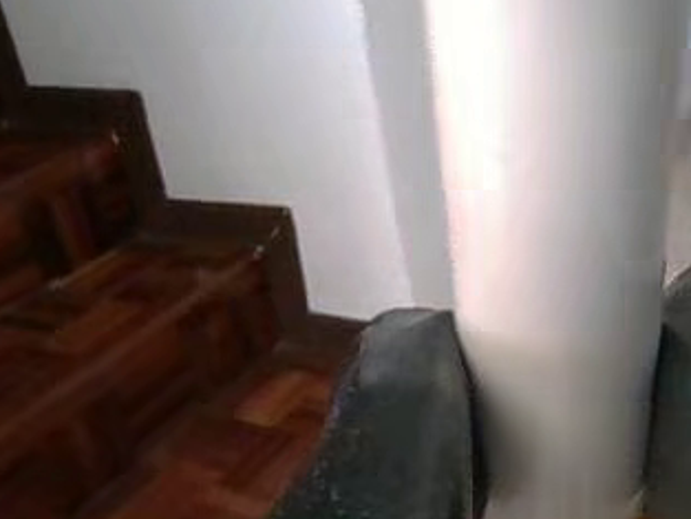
<question>What distance is the point at column 332, row 91 from the camera at in cm?</question>
<answer>107.2 cm</answer>
<question>Does the point at column 586, row 440 sit beyond the 3.6 cm mark from the camera? (Y/N)</question>
<answer>Y</answer>
<question>Between the point at column 400, row 484 and the point at column 504, row 486, which is further from where the shot was taken?</question>
<answer>the point at column 504, row 486</answer>
<question>In this picture, how far from the camera is the point at column 625, row 142 in cm?</question>
<answer>6.9 cm</answer>
<question>I'd like the distance from the camera to the point at column 672, row 343. Report lengths in cm.</question>
<answer>8.3 cm</answer>
